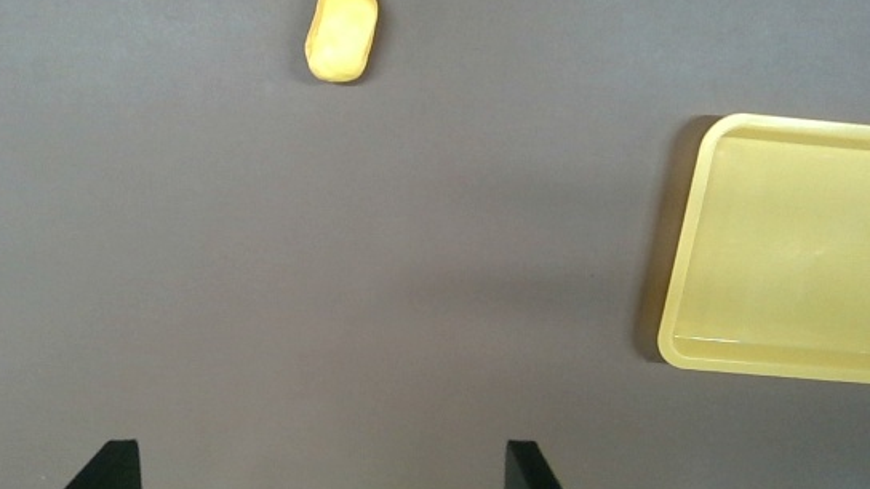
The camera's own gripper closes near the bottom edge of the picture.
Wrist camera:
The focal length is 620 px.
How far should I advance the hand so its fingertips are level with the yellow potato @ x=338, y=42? 39 cm
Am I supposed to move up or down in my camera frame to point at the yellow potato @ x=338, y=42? up
